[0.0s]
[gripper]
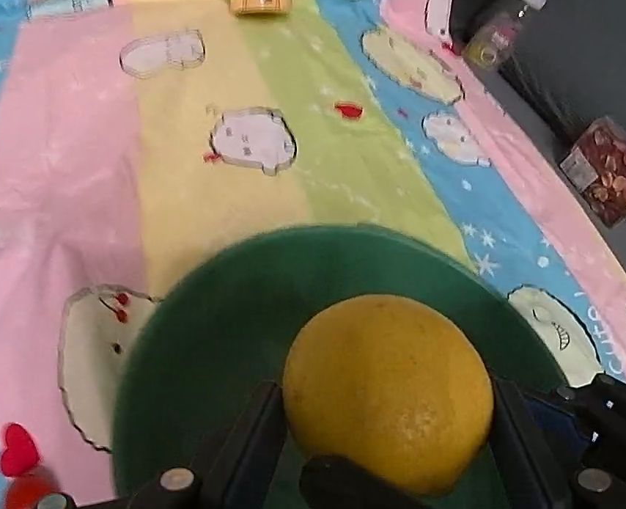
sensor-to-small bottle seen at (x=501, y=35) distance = 0.579 m.
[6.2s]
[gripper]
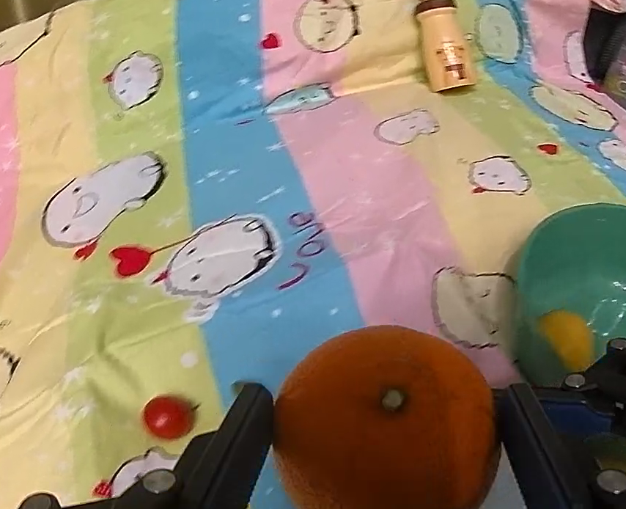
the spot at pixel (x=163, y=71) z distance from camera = 0.558 m.
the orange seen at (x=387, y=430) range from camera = 0.096 m.
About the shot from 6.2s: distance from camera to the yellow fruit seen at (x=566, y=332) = 0.254 m.
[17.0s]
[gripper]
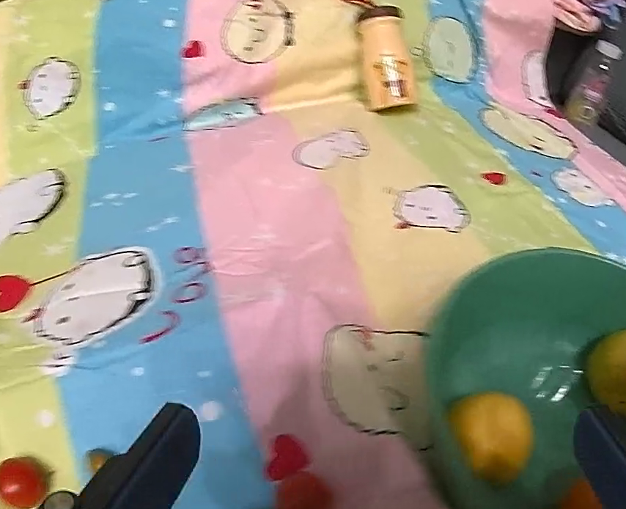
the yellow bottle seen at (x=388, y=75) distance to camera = 0.529 m.
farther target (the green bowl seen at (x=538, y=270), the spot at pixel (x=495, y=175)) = The spot at pixel (x=495, y=175).
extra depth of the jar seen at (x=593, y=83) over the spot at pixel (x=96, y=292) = 0.295 m.
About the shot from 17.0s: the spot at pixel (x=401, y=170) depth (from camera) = 0.454 m.
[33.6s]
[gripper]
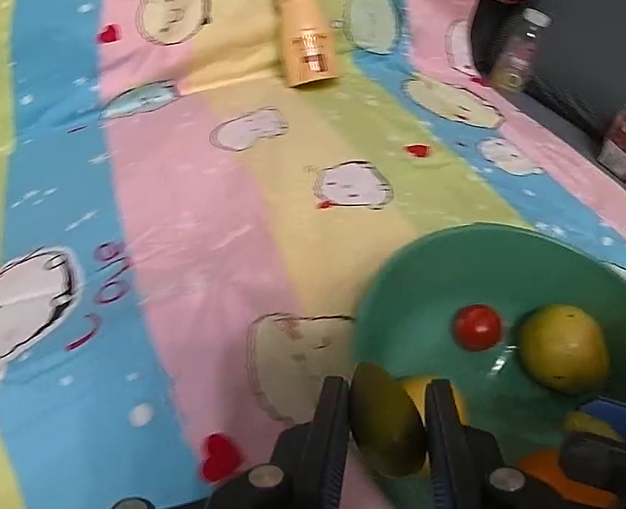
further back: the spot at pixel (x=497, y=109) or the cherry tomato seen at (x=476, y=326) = The spot at pixel (x=497, y=109).
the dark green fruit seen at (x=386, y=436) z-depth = 0.104 m.
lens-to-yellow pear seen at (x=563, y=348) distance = 0.241 m.
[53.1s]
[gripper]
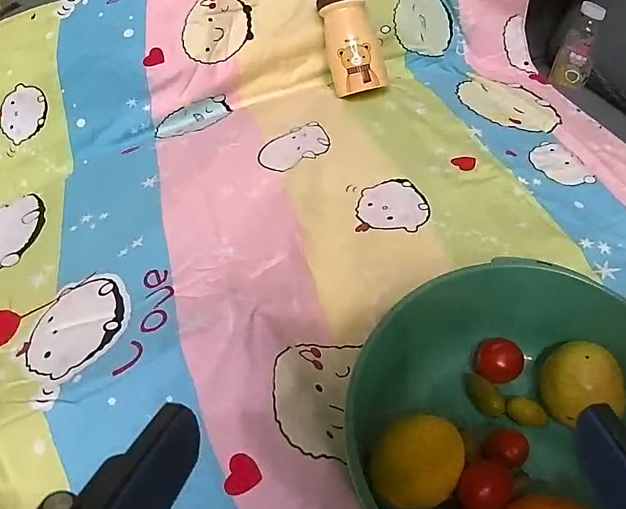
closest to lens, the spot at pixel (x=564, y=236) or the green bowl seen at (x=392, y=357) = The green bowl seen at (x=392, y=357).
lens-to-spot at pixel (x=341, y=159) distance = 0.457 m.
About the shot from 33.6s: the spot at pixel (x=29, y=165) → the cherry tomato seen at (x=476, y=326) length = 0.460 m.
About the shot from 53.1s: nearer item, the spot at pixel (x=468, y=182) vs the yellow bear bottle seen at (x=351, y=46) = The spot at pixel (x=468, y=182).
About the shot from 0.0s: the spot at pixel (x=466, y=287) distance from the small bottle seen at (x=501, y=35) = 0.538 m.
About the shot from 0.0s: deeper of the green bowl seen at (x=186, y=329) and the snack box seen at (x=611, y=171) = The snack box.
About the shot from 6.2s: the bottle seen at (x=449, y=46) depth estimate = 0.563 m.
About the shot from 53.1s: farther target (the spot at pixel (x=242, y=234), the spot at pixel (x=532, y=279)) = The spot at pixel (x=242, y=234).
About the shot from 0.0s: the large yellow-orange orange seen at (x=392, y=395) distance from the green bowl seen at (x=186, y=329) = 0.105 m.
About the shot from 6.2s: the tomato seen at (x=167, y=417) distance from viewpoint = 0.276 m.
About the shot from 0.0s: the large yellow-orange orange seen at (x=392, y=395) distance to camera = 0.092 m.
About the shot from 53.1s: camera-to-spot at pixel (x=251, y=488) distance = 0.250 m.
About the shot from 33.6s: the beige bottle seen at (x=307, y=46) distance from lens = 0.511 m.
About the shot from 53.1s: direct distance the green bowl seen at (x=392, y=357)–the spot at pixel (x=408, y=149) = 0.286 m.
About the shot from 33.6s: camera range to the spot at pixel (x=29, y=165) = 0.408 m.
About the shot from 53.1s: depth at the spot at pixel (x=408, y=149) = 0.469 m.
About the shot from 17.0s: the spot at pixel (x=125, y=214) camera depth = 0.396 m.
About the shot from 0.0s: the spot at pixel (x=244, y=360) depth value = 0.210 m.
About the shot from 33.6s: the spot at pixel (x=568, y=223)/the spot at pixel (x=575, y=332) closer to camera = The spot at pixel (x=575, y=332).
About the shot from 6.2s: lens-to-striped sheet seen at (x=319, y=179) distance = 0.455 m.
